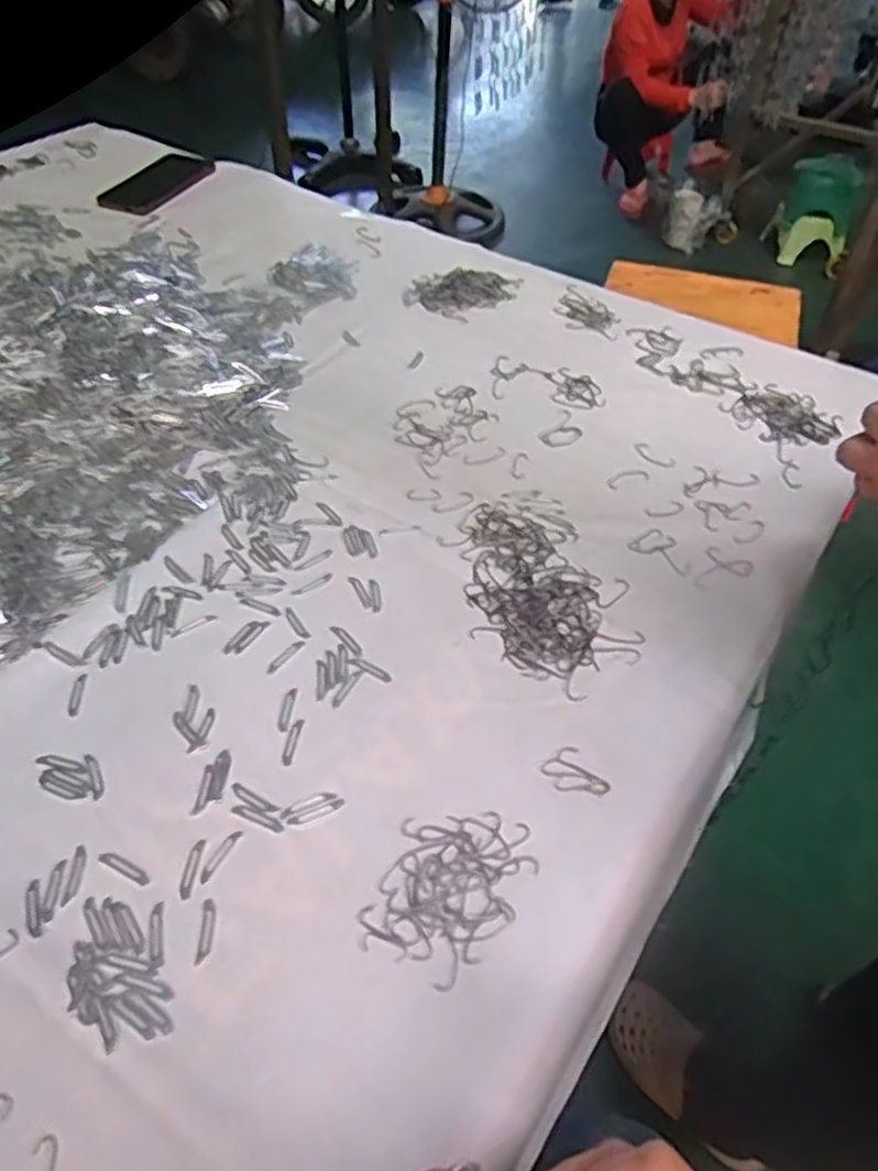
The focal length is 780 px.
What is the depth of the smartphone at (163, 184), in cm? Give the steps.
Opposite edges: (97, 202), (215, 164)
Real size across the view ≈ 17.0 cm
Apparent size = √((215 − 97)² + (202 − 164)²) = 124 px
Distance = focal length × real size ÷ apparent size = 780 × 17.0 ÷ 124 = 106.9 cm
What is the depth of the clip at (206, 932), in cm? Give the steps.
Opposite edges: (209, 899), (200, 964)
Real size across the view ≈ 3.5 cm
Apparent size = √((209 − 200)² + (964 − 899)²) = 66 px
Distance = focal length × real size ÷ apparent size = 780 × 3.5 ÷ 66 = 41.4 cm
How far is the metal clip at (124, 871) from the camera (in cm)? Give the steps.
Opposite edges: (100, 854), (149, 883)
Real size across the view ≈ 3.2 cm
Apparent size = √((149 − 100)² + (883 − 854)²) = 57 px
Distance = focal length × real size ÷ apparent size = 780 × 3.2 ÷ 57 = 43.8 cm
